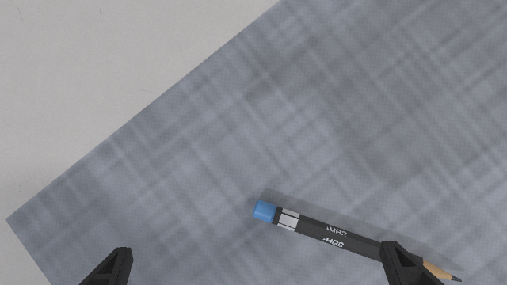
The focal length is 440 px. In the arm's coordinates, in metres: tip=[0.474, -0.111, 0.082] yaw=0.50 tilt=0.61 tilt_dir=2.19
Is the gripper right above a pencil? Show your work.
Pencil: at (332, 234)
Where the gripper would land if lowered vertically: (266, 221)
Error right in the image ~ 0.031 m
Error up in the image ~ -0.004 m
Image right, in the arm's axes = (cos(yaw), sin(yaw)) = (cos(0.50), sin(0.50)) = (0.878, 0.479)
Image up, in the arm's axes = (-sin(yaw), cos(yaw)) = (-0.479, 0.878)
Move = error right * image right + error up * image up = 0.031 * (0.878, 0.479) + (-0.004) * (-0.479, 0.878) = (0.029, 0.011) m
Target = tip + move = (0.474, -0.111) + (0.029, 0.011) = (0.503, -0.100) m
Length of the move = sqrt(0.029**2 + 0.011**2) = 0.031 m
Lined up (within 0.02 m)? 0.031 >= 0.02, so no
